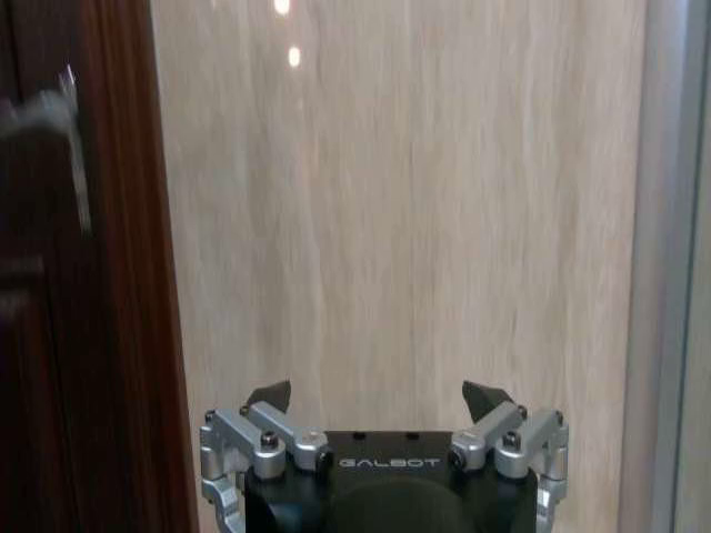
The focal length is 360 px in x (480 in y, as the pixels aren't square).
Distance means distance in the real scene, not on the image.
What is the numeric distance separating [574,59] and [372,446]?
1.172 ft

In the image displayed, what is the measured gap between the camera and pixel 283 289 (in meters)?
0.37

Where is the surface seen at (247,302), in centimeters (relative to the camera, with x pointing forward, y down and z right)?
(37.4, 2.5, -11.5)

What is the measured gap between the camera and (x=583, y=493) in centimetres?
39.1

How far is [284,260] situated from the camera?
369 millimetres

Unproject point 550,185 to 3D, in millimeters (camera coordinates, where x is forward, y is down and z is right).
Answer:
(356, -64, 194)

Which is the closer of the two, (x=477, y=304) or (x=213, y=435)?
(x=213, y=435)

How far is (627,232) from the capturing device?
358 millimetres

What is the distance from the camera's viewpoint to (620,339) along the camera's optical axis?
1.212 ft

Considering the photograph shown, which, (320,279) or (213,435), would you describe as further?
(320,279)

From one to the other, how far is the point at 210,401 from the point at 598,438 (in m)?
0.42

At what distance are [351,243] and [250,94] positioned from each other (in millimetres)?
149

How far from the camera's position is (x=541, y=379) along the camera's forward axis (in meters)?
0.38

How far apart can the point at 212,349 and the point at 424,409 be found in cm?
23.1

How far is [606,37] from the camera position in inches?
13.39

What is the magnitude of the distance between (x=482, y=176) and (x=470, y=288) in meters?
0.09

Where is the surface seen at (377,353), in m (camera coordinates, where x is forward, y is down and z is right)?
(0.378, 0.065, 0.021)

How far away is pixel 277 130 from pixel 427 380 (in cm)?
24.8

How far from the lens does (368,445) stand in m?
0.13

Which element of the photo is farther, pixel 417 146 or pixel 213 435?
pixel 417 146

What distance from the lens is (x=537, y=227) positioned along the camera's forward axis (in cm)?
36.1
